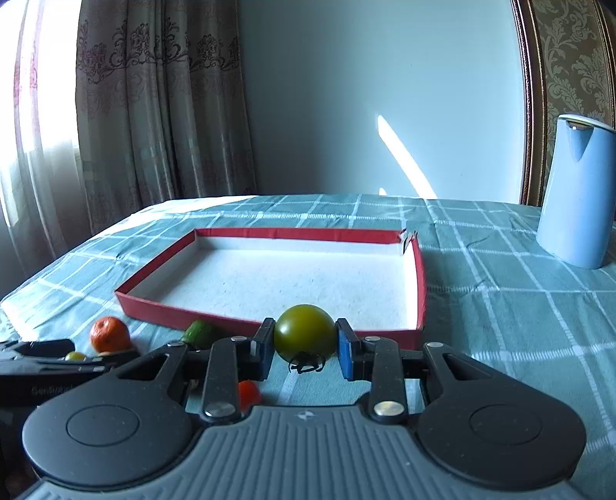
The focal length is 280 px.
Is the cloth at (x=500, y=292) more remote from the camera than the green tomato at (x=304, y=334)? yes
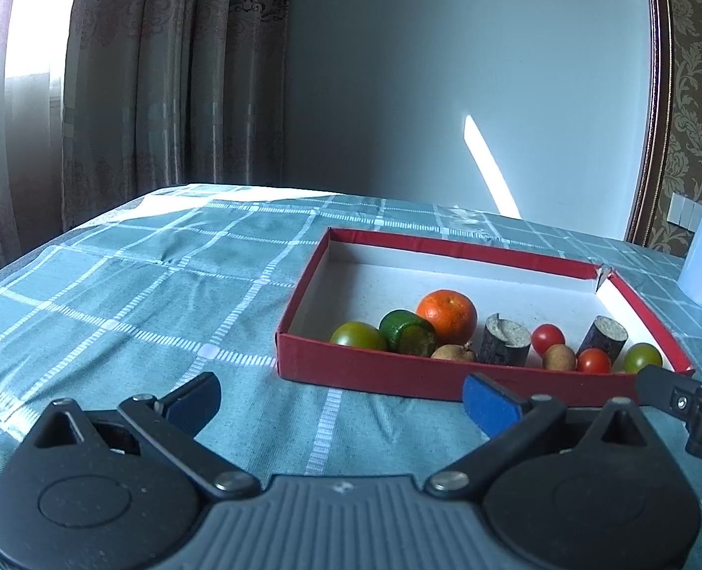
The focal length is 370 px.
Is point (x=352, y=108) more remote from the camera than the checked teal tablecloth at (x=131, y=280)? yes
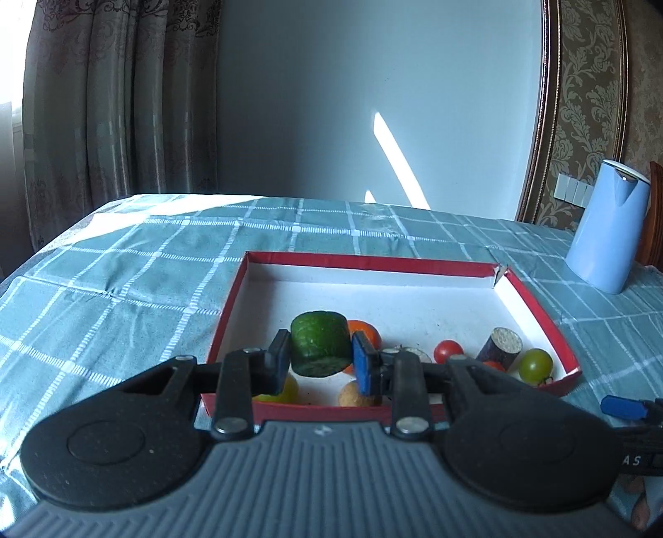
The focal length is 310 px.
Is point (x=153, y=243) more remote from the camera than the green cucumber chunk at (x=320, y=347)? yes
